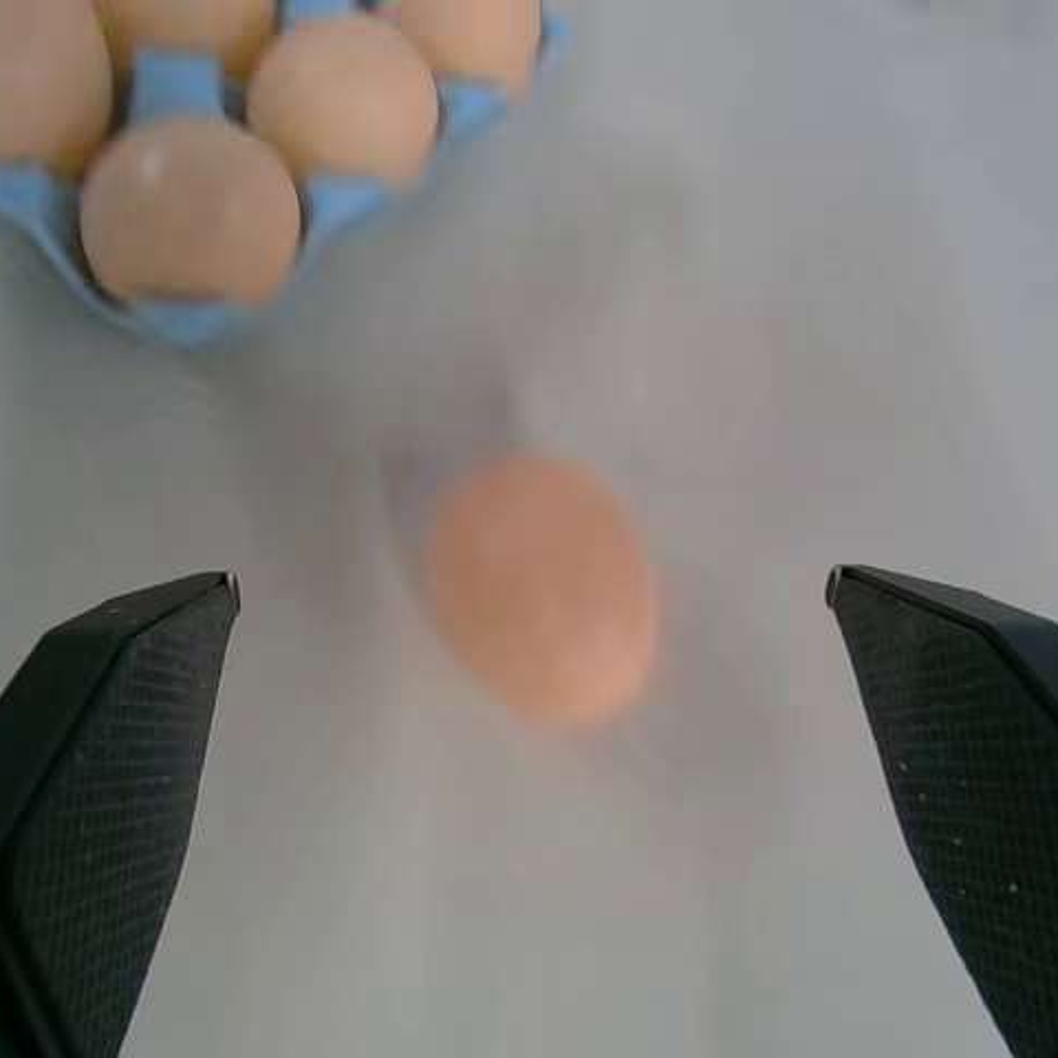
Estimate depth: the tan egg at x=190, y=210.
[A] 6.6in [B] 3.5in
[A] 6.6in

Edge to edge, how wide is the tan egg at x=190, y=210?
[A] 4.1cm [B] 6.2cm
[A] 4.1cm

